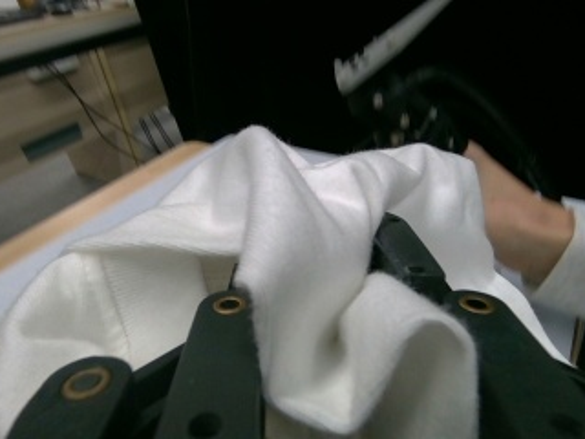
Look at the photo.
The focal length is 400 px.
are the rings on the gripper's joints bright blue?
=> No, they're brass-coloured.
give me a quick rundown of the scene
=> A black gripper with fabric between its fingers is over a light tabletop with a wood-toned edge. Someone's hand or wrist is at the right, near a blurry black mechanism with a pale ridged piece. Behind are a dark backdrop and, at the left, wood-toned furniture with some cables.
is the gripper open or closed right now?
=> The jaws look partly closed, with fabric bunched up between them.
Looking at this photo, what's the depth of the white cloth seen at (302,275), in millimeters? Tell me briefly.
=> Roughly 82mm.
